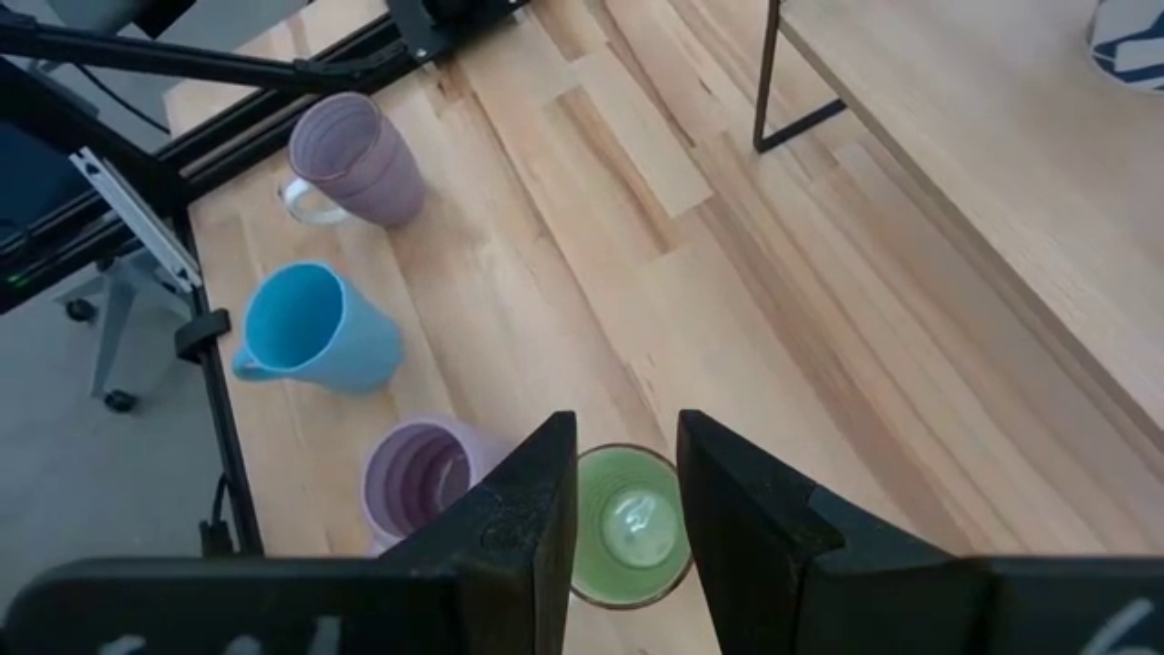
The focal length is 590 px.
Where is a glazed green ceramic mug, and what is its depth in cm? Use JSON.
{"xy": [632, 552], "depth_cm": 41.2}
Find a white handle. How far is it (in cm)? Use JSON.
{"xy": [333, 215], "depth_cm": 53.6}
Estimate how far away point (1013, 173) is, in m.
0.294
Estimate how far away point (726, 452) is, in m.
0.086
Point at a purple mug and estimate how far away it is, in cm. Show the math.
Position in the image: (353, 162)
Edge pixels: (290, 158), (414, 161)
Apparent size = √((414 − 290)² + (161 − 158)²) = 124 px
True size ≈ 9.9 cm
Distance = focal length × true size ÷ apparent size = 590 × 9.9 ÷ 124 = 47.1 cm
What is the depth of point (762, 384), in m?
0.434
